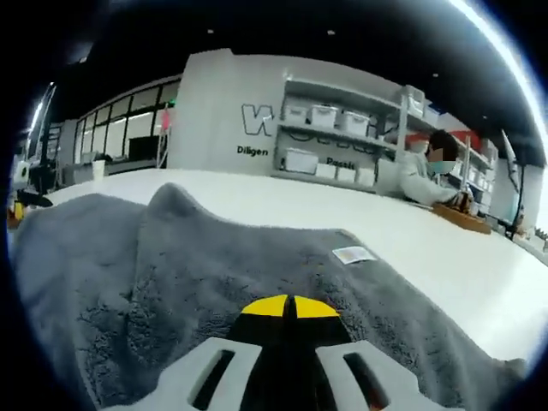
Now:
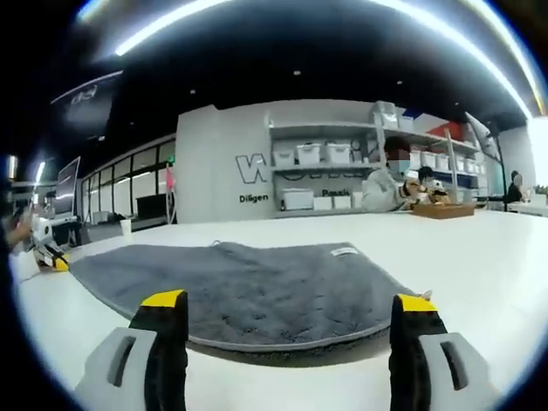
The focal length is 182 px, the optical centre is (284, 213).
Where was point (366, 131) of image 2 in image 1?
[388, 110]
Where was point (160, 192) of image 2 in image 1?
[154, 133]
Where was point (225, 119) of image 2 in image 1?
[240, 65]
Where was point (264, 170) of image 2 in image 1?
[269, 124]
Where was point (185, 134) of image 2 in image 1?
[192, 74]
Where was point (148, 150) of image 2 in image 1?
[150, 89]
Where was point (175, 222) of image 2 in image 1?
[163, 166]
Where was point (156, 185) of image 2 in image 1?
[152, 126]
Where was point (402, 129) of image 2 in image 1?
[426, 120]
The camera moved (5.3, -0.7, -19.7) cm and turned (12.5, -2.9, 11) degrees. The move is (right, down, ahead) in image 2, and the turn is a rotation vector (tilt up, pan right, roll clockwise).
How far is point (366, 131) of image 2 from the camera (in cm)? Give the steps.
In image 1: (388, 110)
Lens distortion: too large to triangulate
Depth ≈ 226.5 cm
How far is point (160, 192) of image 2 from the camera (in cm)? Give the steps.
In image 1: (154, 133)
Lens distortion: too large to triangulate
Depth ≈ 341.1 cm
